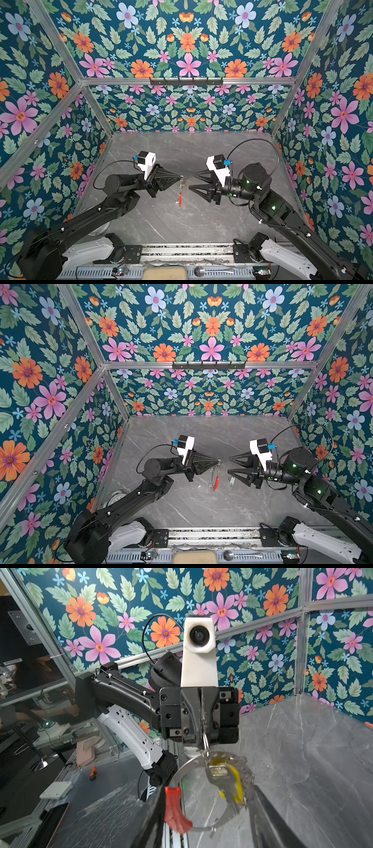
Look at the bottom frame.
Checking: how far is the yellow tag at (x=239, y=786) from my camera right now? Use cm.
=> 11.1 cm
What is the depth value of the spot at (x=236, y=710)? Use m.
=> 0.200 m
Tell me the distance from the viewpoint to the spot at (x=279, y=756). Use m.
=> 0.529 m
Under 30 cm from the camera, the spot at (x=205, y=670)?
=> yep
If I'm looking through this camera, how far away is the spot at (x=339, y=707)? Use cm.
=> 62.4 cm
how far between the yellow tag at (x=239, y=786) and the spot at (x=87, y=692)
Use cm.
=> 38.5 cm
